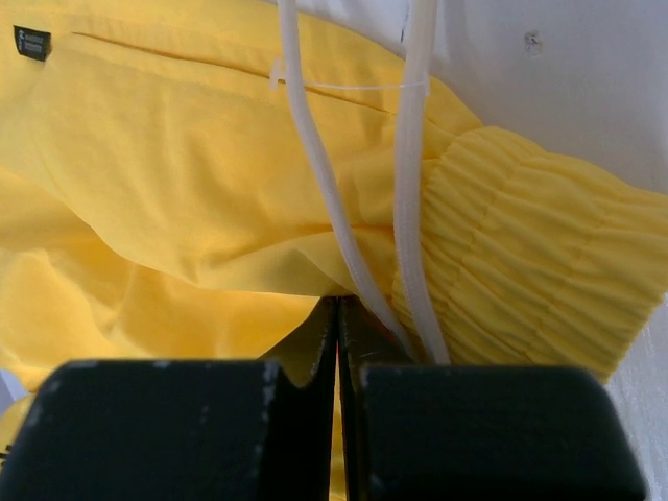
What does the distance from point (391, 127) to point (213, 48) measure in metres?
0.09

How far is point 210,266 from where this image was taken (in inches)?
6.87

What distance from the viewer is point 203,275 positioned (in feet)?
0.58

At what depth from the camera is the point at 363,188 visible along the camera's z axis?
15.1 cm

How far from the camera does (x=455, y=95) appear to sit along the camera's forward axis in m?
0.15

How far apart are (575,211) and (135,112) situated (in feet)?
0.57

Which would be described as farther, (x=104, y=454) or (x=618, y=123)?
(x=618, y=123)

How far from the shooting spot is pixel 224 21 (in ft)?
0.58

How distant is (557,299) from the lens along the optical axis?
4.63 inches

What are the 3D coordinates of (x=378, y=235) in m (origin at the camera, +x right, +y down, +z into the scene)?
(0.017, -0.002, 0.150)

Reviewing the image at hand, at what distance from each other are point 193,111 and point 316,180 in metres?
0.06

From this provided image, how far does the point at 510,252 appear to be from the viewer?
12.5 cm

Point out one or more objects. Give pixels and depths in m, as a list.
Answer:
- white drawstrings (314,157): 0.156 m
- gathered waistband (522,262): 0.123 m

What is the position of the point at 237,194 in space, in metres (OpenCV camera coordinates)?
(-0.037, -0.018, 0.173)

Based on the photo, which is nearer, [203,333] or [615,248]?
[615,248]

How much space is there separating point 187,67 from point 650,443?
22.3 cm

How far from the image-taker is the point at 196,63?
0.18m

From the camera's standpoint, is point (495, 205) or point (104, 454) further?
point (495, 205)
